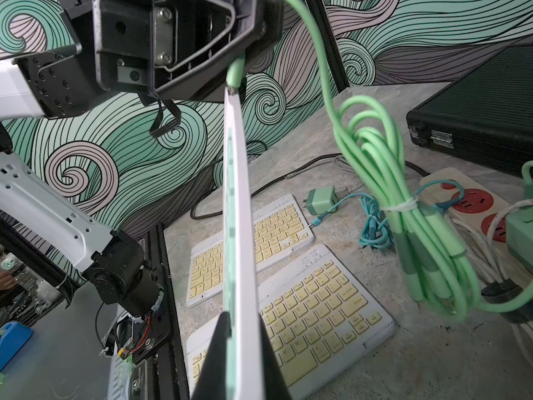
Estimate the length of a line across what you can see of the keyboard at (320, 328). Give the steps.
Physical span ≈ 14.2 cm
Opposite edges: (280, 270), (348, 367)
Apparent span = √((348 - 280)² + (367 - 270)²) = 118 px
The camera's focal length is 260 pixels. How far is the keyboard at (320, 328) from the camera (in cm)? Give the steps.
Distance from the camera = focal length · physical span / apparent span = 260 · 14.2 / 118 = 31.3 cm
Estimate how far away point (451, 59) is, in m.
0.561
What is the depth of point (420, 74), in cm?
63.4
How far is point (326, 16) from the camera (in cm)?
76.6
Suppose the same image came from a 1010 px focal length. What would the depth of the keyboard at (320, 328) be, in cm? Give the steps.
Distance from the camera = focal length · physical span / apparent span = 1010 · 14.2 / 118 = 121.5 cm
